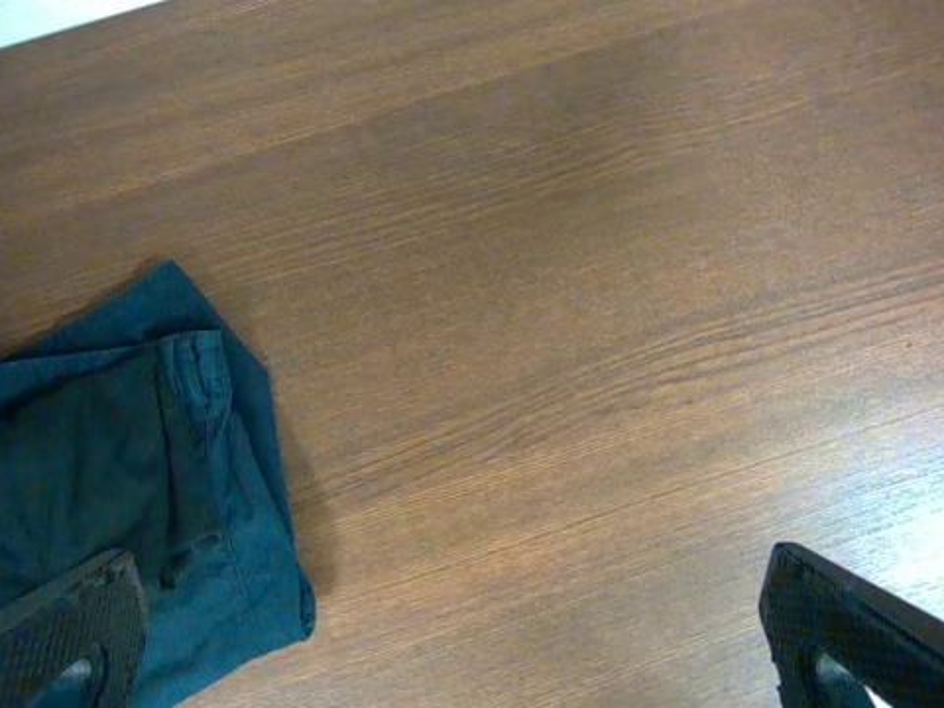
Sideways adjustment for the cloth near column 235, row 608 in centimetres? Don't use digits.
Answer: fourteen centimetres to the left
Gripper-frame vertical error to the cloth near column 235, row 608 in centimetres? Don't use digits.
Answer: twenty-four centimetres down
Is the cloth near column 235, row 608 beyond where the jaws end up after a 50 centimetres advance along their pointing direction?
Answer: no
